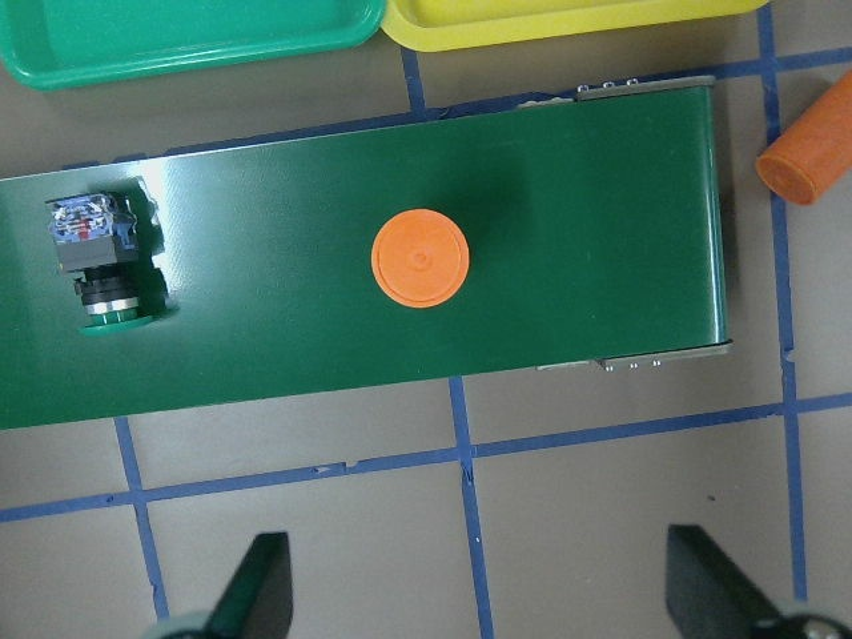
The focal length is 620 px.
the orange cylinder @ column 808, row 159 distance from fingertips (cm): 35
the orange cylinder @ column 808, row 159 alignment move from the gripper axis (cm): 22 to the right, then 13 up
